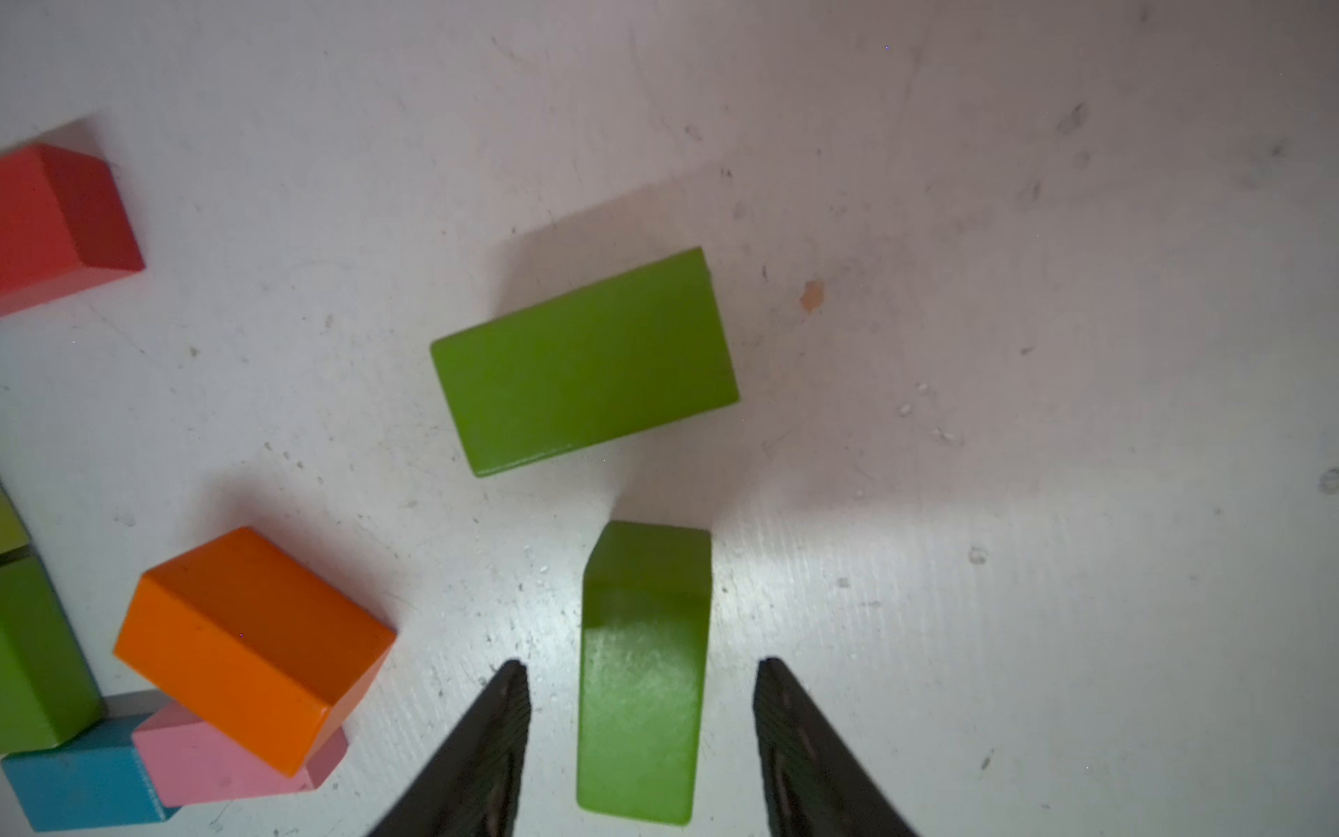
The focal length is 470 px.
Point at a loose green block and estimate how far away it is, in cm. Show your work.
Location: (643, 674)
Opposite edges: (580, 668), (705, 677)
Size in pixels = √((705 − 580)² + (677 − 668)²) = 125 px
Physical size ≈ 3.0 cm
Depth = focal length × physical size / size in pixels = 470 × 3.0 / 125 = 11.3 cm
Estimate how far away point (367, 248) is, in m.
0.126
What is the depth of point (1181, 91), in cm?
10.0
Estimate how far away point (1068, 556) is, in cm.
12.1
